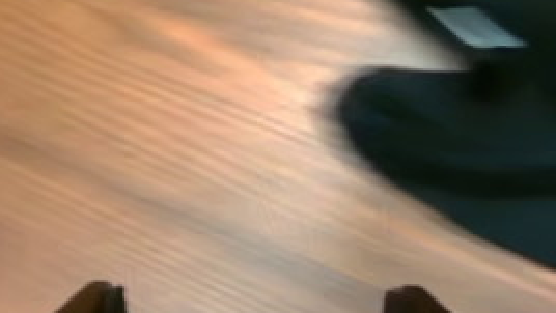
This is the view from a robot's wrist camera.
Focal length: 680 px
What's the camera depth reading for point (71, 164)? (Unit: m) Leave out the unit.
Answer:
0.291
If I'm looking through this camera, how far away is point (364, 195)? (Unit: m) Leave out the unit.
Answer:
0.269
the camera and point (393, 44) more than 0.6 m apart?
Answer:
No.
what is distance of point (204, 104) to the camera
(Unit: m) Leave out the unit.
Answer:
0.279
